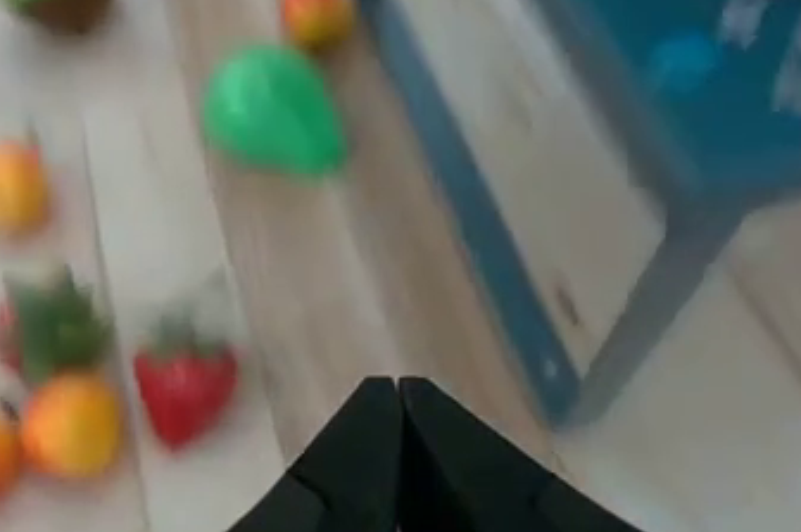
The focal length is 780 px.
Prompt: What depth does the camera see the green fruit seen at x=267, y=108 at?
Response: Roughly 0.285 m.

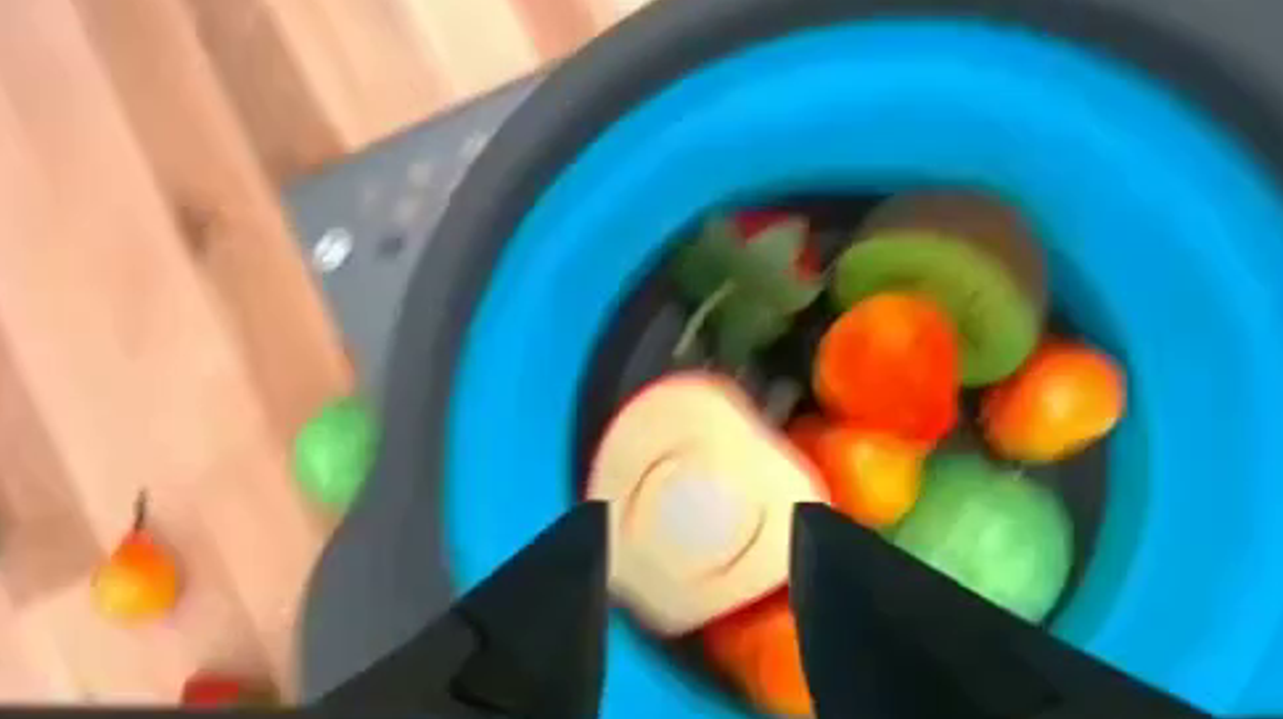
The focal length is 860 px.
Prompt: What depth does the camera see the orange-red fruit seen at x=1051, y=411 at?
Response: Roughly 0.205 m.

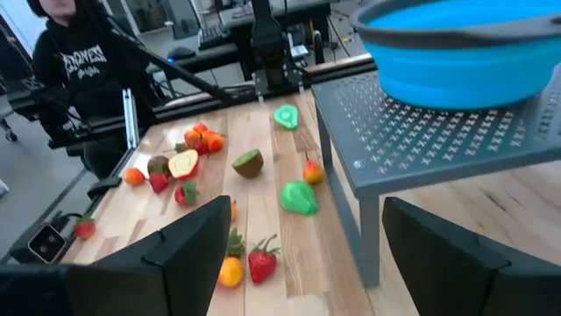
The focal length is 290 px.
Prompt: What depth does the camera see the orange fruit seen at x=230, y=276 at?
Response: Roughly 0.302 m.

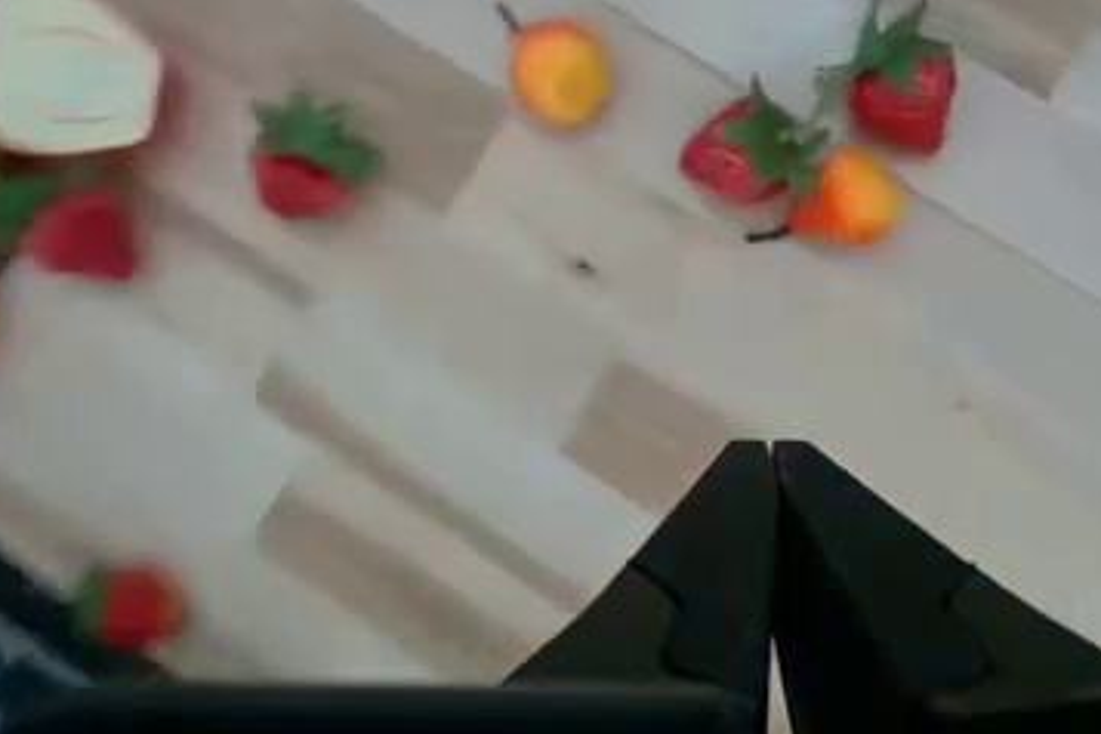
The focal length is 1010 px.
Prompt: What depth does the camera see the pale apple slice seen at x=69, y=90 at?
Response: Roughly 0.324 m.

